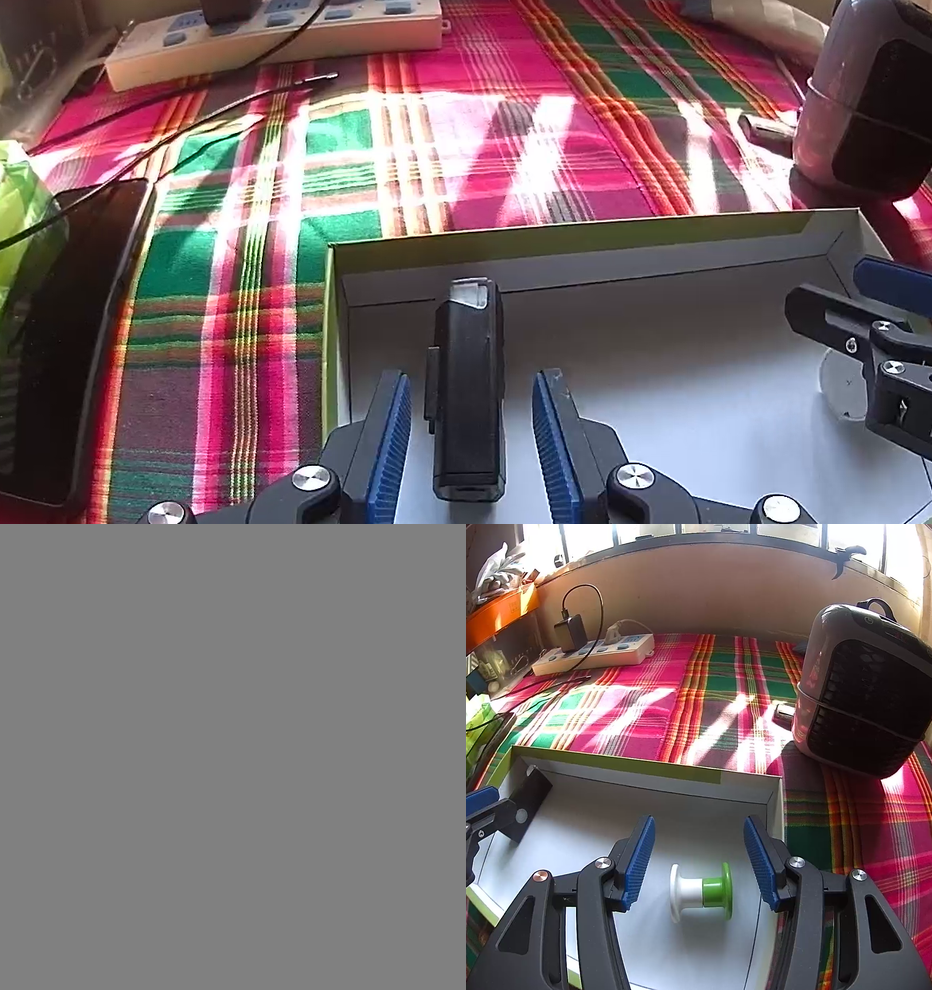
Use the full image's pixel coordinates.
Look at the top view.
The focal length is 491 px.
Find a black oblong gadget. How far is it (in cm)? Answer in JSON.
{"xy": [467, 395], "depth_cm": 13.2}
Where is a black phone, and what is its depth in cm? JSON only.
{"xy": [57, 347], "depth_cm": 14.6}
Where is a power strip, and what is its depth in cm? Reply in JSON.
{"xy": [280, 32], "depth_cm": 28.3}
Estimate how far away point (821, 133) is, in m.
0.221
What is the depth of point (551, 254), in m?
0.171
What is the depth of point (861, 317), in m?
0.123
